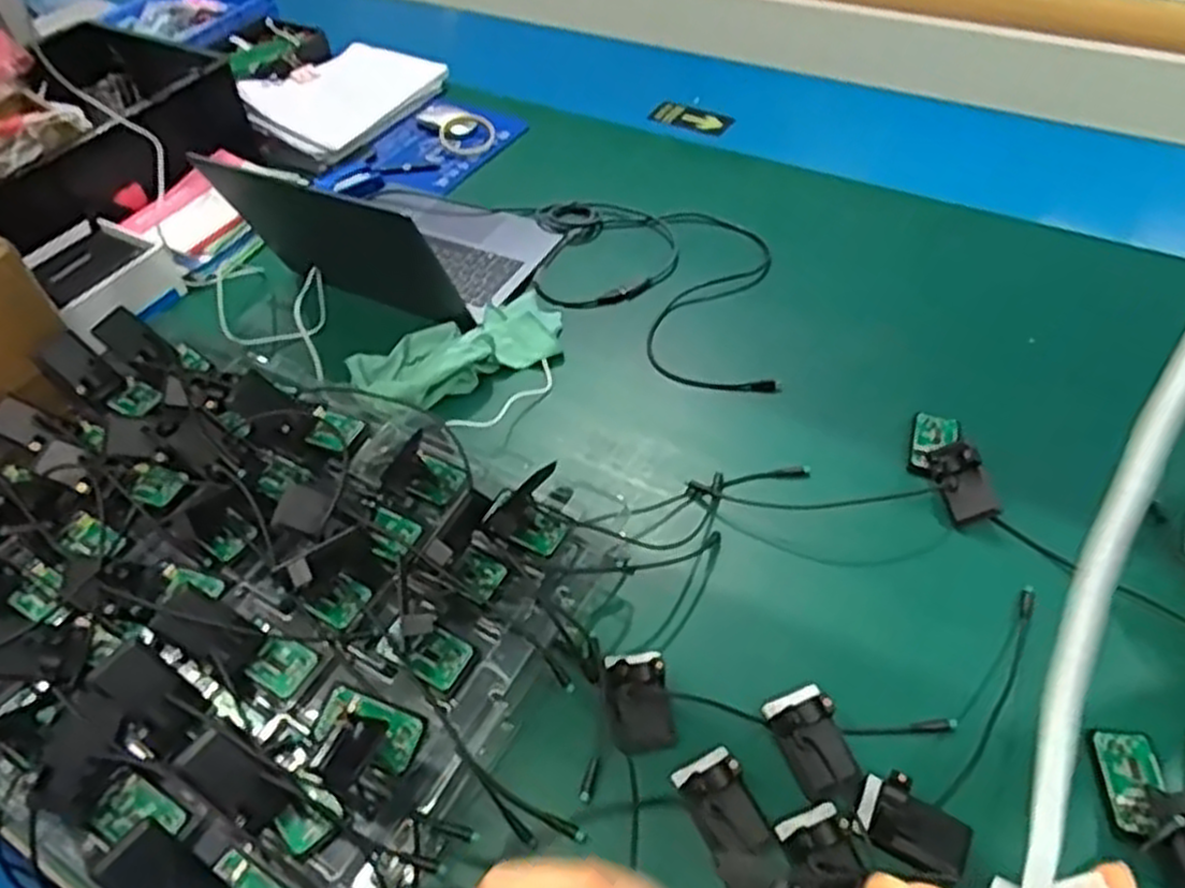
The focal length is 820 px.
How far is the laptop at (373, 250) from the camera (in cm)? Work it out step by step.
Edge pixels: (187, 157), (559, 238)
Actual size ~ 49.5 cm
Apparent size = sqrt((559 - 187)**2 + (238 - 157)**2) = 381 px
Distance = focal length * actual size / apparent size = 820 * 49.5 / 381 = 106.5 cm
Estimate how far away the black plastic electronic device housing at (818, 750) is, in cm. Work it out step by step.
Edge pixels: (799, 688), (848, 801)
Actual size ~ 9.8 cm
Apparent size = sqrt((848 - 799)**2 + (801 - 688)**2) = 123 px
Distance = focal length * actual size / apparent size = 820 * 9.8 / 123 = 65.3 cm
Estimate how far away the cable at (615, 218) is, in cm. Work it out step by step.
Edge pixels: (533, 218), (766, 242)
Actual size ~ 30.4 cm
Apparent size = sqrt((766 - 533)**2 + (242 - 218)**2) = 234 px
Distance = focal length * actual size / apparent size = 820 * 30.4 / 234 = 106.5 cm
